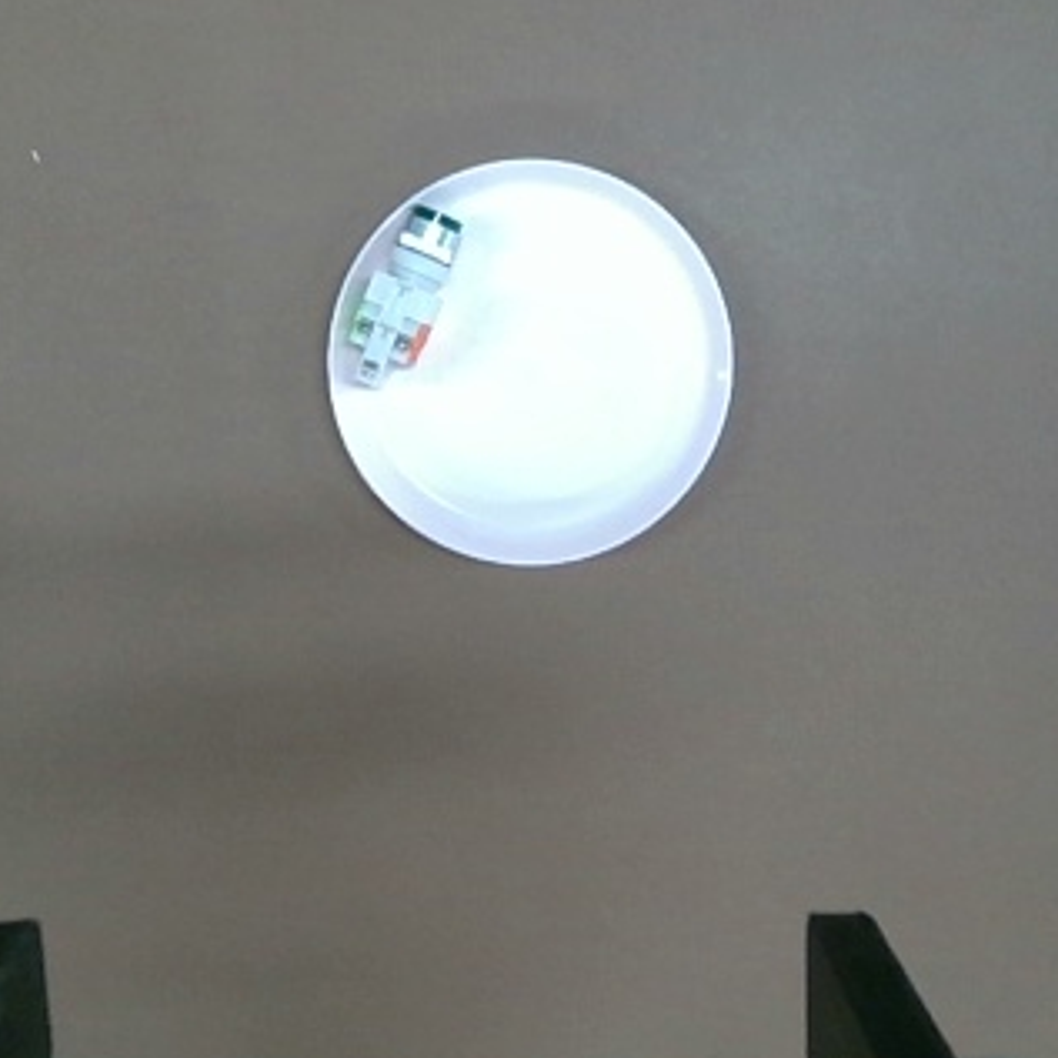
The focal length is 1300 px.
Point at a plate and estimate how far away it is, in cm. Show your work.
Pixel: (559, 415)
Opposite edges: (328, 363), (732, 363)
Apparent size = 732 − 328 = 404 px
Physical size ≈ 18.5 cm
Depth = focal length × physical size / apparent size = 1300 × 18.5 / 404 = 59.5 cm
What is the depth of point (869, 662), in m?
0.61
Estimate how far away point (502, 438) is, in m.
0.61
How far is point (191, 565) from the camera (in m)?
0.62
